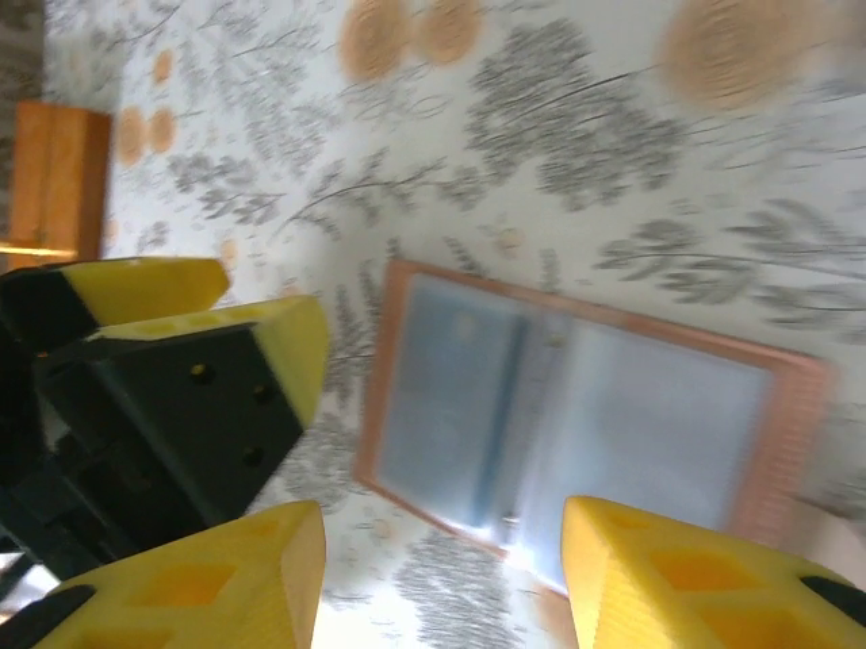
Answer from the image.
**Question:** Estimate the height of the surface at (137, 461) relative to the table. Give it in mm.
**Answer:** 121

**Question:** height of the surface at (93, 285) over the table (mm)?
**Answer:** 86

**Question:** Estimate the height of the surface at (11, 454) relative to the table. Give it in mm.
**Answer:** 133

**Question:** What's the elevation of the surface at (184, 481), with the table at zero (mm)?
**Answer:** 112

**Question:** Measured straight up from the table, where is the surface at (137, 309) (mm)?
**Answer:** 70

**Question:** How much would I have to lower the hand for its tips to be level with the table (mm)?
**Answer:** 107

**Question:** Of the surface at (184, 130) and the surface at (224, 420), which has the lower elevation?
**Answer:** surface at (184, 130)

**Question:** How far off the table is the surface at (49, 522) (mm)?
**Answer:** 130

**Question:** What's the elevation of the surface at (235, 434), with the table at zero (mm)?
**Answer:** 101

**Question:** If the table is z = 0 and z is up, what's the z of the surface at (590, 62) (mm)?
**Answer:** 0

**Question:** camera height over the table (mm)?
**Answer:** 184

